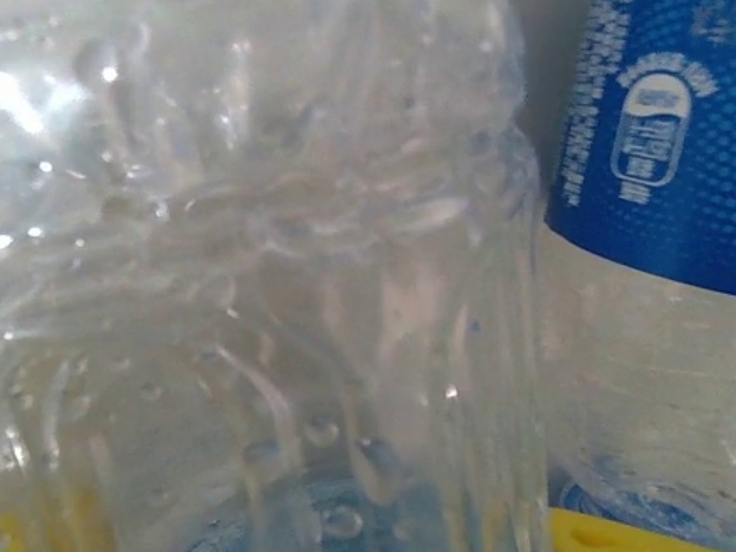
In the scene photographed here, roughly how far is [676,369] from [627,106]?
1.36 inches

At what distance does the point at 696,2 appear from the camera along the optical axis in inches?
3.12

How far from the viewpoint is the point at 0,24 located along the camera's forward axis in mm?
88

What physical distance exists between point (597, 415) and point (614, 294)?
0.061 ft

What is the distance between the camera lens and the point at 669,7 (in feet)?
0.269

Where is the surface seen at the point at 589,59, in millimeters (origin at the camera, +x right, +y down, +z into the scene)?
(30, -30, 95)

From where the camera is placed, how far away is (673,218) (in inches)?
3.28

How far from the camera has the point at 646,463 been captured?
9.6cm

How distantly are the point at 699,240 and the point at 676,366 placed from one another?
0.057 feet

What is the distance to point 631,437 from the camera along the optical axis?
95 mm

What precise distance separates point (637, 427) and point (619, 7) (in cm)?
5.6

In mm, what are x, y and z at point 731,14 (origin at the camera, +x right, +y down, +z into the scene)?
(40, -29, 76)

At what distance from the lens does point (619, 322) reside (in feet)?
0.296

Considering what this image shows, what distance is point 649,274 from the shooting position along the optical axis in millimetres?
86

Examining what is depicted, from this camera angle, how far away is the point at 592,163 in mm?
93

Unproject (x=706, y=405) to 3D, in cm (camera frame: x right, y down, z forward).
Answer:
(4.4, 1.7, 9.0)
